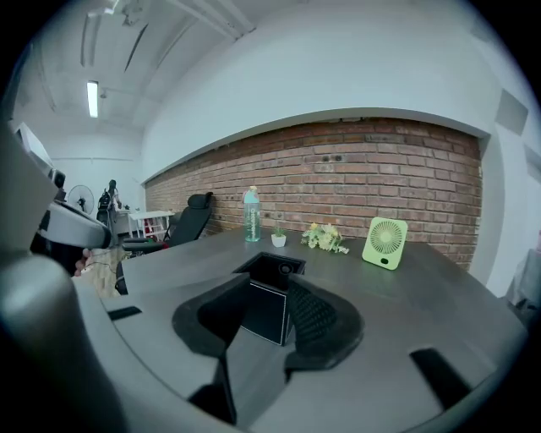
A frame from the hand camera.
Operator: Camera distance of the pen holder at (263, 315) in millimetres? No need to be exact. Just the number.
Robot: 156
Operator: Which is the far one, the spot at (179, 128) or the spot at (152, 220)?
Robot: spot at (152, 220)
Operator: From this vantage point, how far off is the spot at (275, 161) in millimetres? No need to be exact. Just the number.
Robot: 840
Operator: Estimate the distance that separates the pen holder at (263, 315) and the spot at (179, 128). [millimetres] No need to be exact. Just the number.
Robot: 1972
